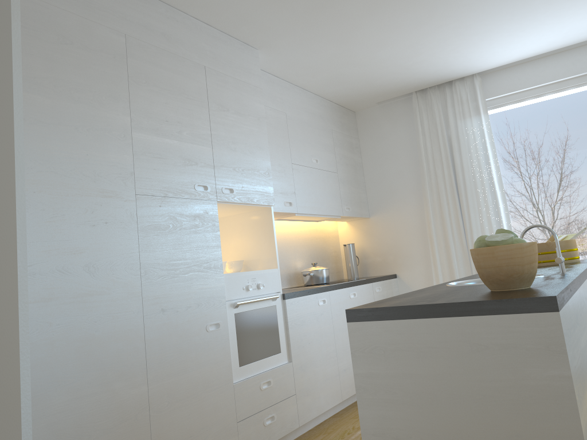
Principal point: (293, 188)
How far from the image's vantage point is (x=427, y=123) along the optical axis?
16.4ft

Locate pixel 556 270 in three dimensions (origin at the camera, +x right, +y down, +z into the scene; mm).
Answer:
(1238, 389, 2385)

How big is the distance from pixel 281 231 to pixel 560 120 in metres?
2.66

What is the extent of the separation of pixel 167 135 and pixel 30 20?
0.85 meters

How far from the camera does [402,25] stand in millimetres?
3577

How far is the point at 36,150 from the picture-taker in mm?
2112

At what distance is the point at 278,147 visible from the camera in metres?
4.06

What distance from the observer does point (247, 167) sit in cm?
333

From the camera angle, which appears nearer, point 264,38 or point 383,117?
point 264,38

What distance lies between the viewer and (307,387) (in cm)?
343

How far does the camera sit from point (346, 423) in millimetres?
3558

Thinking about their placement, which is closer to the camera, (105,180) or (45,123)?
(45,123)

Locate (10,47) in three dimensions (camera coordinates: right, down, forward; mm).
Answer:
(-603, -300, 1082)

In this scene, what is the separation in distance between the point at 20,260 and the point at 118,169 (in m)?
1.49

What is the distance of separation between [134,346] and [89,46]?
1.44m

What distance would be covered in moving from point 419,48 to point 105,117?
2.58 meters

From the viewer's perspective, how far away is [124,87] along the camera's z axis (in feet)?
8.44

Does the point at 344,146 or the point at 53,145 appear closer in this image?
the point at 53,145

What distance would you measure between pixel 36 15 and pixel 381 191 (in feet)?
12.2

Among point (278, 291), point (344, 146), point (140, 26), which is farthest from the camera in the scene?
point (344, 146)

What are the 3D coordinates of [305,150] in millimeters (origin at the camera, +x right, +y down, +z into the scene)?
(107, -323, 4421)

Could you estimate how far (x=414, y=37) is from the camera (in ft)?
12.4

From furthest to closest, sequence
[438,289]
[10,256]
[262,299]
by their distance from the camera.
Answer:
[262,299]
[438,289]
[10,256]
